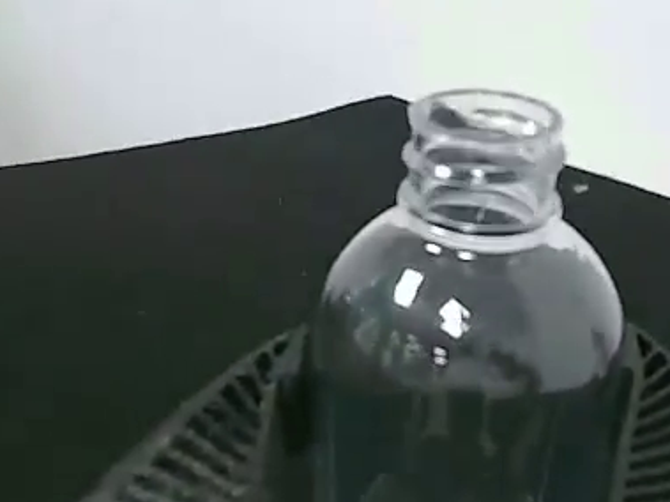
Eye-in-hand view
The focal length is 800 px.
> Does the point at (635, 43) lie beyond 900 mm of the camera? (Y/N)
N
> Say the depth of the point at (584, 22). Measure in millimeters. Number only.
440
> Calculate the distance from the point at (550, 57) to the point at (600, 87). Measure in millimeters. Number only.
36
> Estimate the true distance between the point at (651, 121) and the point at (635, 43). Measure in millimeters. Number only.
45
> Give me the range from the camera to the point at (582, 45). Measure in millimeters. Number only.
447
